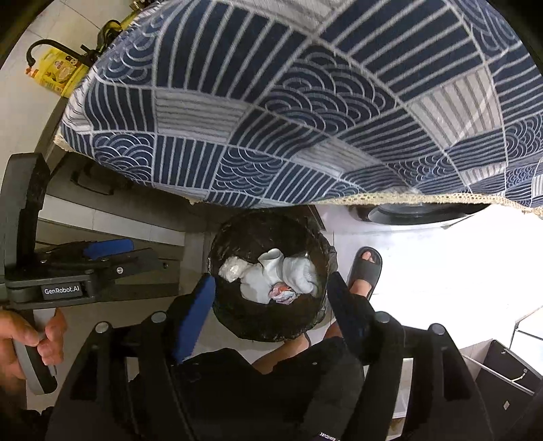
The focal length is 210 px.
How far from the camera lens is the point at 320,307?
33.5 centimetres

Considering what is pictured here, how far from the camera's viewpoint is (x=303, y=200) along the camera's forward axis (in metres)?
0.30

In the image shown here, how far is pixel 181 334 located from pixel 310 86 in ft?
0.50

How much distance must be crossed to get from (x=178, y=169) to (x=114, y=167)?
79 mm

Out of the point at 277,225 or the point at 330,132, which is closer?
the point at 330,132

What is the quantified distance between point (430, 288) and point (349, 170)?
832 millimetres

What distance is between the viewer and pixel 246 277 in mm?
445

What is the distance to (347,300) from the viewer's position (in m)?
0.09

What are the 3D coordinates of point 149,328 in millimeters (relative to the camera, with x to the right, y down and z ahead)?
(-52, 44, 71)

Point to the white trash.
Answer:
(272, 275)

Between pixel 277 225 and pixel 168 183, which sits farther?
pixel 277 225

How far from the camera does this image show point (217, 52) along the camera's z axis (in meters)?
0.08

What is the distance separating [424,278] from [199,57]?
1.00 m

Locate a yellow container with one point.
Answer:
(58, 75)

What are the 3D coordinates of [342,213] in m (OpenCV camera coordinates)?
(0.304, -0.046, 0.824)

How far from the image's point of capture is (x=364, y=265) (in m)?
0.76

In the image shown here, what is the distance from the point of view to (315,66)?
0.294ft

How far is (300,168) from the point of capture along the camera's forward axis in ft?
0.80

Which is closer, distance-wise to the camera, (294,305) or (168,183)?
(168,183)
